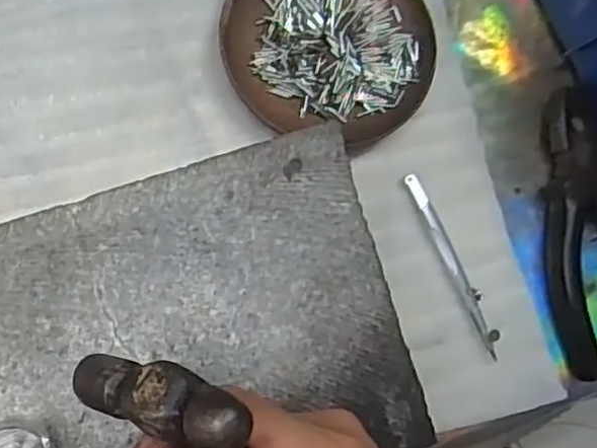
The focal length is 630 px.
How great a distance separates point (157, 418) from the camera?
16.7 centimetres

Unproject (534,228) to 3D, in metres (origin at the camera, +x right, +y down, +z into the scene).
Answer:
(0.128, 0.004, 0.395)

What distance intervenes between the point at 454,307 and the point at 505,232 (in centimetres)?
5.4

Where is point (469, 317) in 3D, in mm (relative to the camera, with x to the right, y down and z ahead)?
(89, 52, 369)

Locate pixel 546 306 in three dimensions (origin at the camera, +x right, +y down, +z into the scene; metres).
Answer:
(0.132, 0.047, 0.386)

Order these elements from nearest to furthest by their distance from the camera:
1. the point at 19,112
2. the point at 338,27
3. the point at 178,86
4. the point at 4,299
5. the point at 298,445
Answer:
the point at 298,445, the point at 4,299, the point at 19,112, the point at 178,86, the point at 338,27

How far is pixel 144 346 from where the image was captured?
0.255 m

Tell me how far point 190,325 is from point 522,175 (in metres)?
0.232

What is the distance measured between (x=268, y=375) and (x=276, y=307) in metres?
0.030

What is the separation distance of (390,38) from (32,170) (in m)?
0.212

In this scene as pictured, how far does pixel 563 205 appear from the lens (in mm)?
390

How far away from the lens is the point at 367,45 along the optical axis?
375mm

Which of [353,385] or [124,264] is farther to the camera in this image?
[353,385]

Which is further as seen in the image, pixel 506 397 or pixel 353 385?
pixel 506 397

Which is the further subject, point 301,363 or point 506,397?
point 506,397

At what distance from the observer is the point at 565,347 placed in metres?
0.386

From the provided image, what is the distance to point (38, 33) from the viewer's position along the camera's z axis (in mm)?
304

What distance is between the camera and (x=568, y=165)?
0.398m

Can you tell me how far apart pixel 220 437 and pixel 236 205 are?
5.31 inches

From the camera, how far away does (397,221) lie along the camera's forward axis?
36.9 cm

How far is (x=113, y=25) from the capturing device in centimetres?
31.8

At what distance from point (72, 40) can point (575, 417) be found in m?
0.939

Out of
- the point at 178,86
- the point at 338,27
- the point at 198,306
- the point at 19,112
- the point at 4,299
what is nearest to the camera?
the point at 4,299
